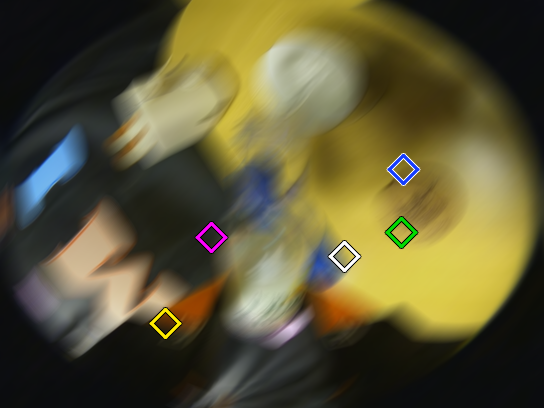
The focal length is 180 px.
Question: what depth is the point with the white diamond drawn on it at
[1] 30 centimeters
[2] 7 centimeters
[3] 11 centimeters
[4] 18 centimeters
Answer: [1]

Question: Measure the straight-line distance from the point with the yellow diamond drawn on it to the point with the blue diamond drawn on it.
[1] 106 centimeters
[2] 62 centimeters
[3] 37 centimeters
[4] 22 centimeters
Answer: [4]

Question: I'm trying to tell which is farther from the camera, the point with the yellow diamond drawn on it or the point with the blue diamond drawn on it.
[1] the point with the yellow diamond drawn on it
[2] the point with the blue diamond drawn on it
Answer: [2]

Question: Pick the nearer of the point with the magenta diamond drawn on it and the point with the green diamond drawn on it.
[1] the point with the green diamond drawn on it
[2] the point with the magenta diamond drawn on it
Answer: [1]

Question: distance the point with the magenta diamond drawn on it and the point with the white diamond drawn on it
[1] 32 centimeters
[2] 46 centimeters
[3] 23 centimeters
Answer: [1]

